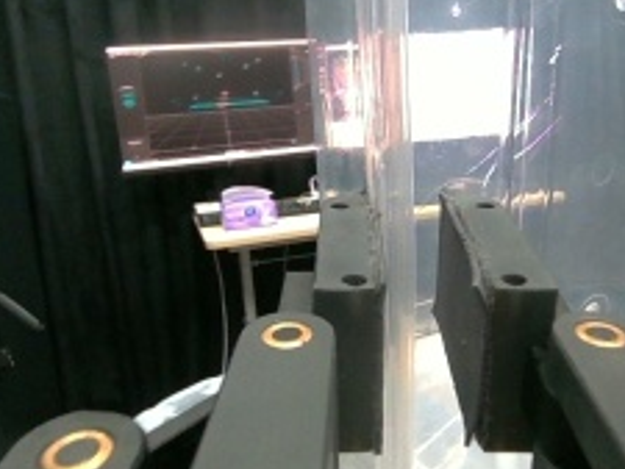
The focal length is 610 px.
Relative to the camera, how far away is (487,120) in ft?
0.535

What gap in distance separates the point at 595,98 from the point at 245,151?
1666mm

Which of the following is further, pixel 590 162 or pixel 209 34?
pixel 209 34

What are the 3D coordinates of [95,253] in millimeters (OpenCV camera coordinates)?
(-680, 59, 1948)

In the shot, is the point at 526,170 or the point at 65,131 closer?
the point at 526,170

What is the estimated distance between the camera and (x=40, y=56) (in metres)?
1.821

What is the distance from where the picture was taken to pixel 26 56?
1.812 m

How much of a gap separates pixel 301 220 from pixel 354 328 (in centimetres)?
149.9

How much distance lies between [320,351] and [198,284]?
2.015 meters

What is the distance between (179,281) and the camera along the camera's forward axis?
2026 millimetres

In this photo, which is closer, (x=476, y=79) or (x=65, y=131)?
(x=476, y=79)

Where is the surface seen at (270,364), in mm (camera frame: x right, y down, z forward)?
(-4, 14, 65)

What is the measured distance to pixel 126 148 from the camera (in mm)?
1686

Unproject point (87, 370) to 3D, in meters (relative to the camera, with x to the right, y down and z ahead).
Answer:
(-0.717, 0.434, 1.993)

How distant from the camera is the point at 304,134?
1834 mm

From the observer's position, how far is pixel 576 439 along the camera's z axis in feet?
0.220

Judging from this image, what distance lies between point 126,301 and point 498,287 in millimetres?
2030

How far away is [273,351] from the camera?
67mm

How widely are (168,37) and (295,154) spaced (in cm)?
54.9

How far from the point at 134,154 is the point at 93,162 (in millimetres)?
280

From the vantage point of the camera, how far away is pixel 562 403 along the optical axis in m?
0.068
